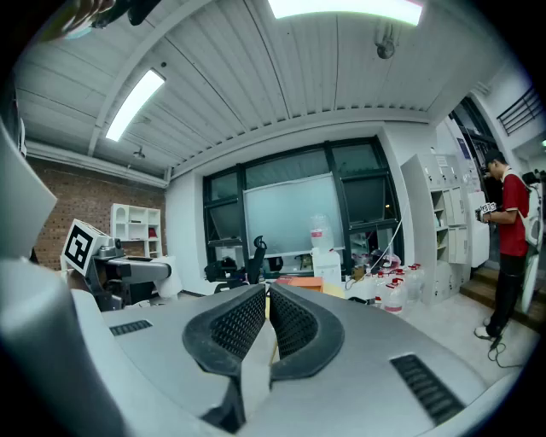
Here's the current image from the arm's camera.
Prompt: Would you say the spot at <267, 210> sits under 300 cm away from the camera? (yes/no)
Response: yes

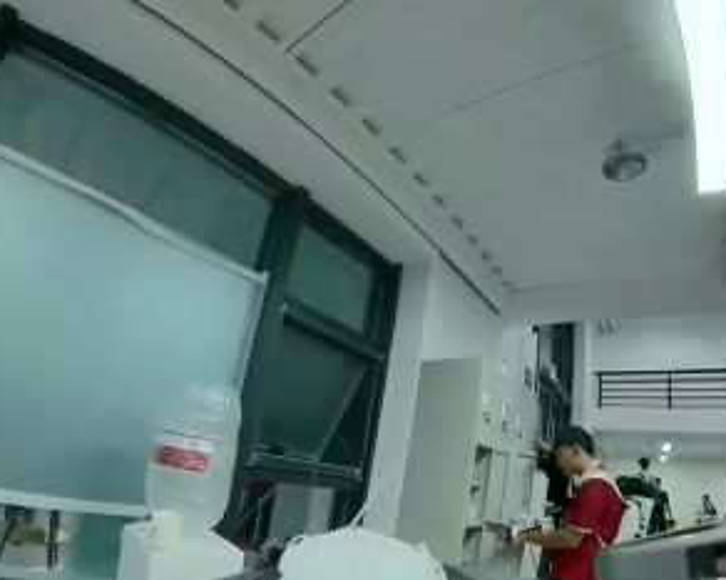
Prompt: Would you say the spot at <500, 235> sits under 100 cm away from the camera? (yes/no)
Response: no

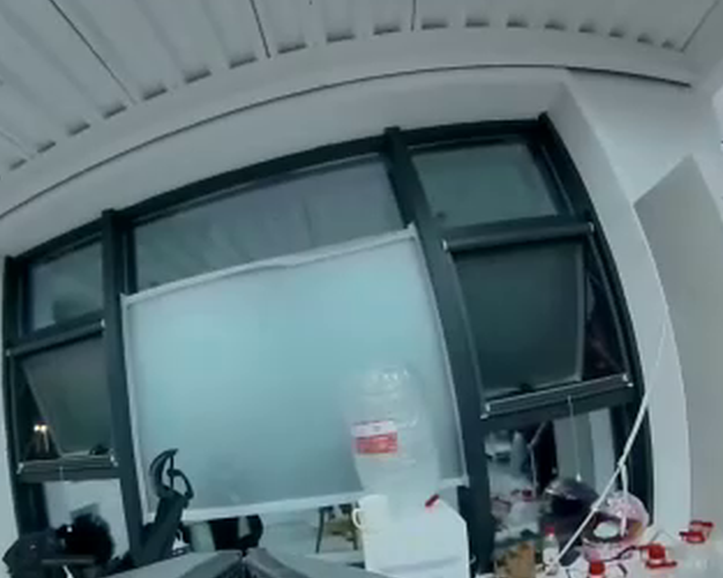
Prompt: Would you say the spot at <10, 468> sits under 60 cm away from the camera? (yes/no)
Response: no

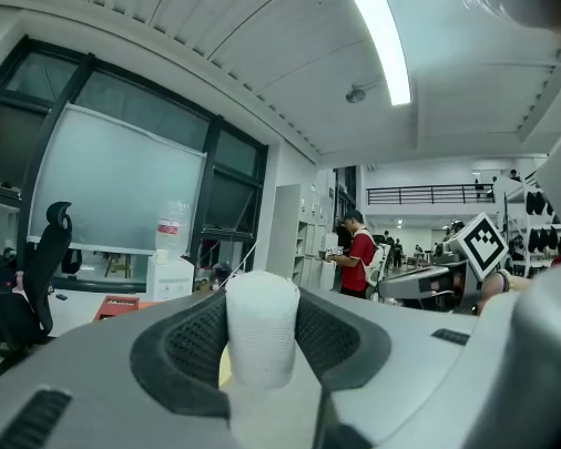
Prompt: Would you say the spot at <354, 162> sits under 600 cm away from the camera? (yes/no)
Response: yes

